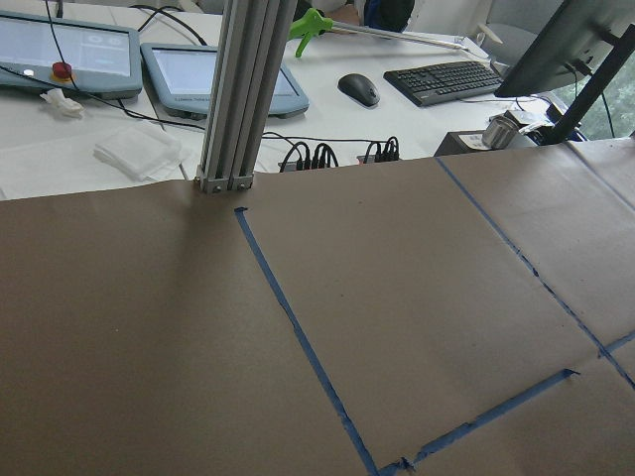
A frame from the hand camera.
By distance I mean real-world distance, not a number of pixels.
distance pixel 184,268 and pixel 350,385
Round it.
Around 9 inches.

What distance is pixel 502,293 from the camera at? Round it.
25 inches.

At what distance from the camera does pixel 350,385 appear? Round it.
Looks like 19 inches.

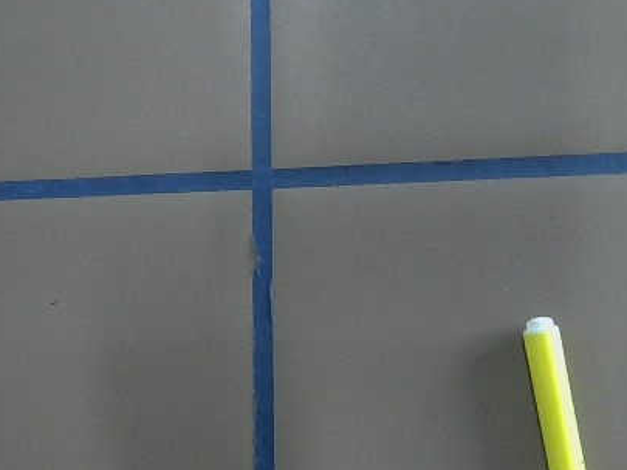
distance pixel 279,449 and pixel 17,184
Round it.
Around 8 inches.

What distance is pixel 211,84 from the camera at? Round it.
15 inches.

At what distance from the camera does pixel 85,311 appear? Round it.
Looks like 14 inches.

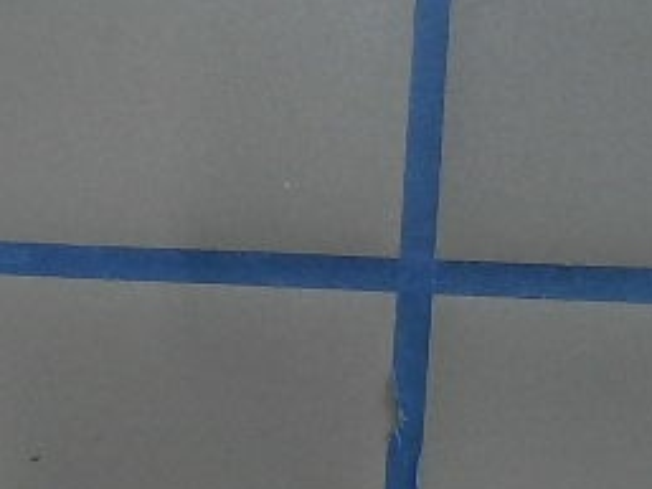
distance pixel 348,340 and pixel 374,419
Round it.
Around 1 inch.

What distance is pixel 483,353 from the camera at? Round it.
13 inches.

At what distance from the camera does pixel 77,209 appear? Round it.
Looks like 14 inches.

